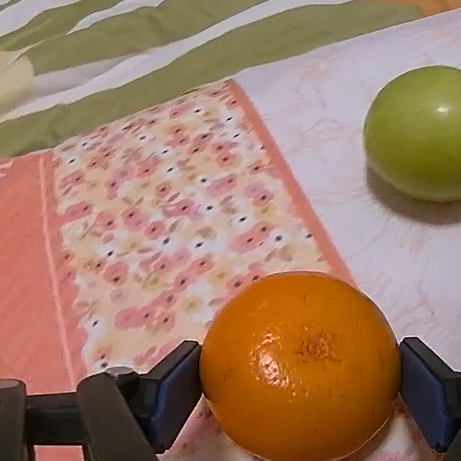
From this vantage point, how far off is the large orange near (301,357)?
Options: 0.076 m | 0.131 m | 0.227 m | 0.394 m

0.131 m

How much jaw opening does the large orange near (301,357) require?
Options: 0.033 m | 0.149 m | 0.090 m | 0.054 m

0.054 m

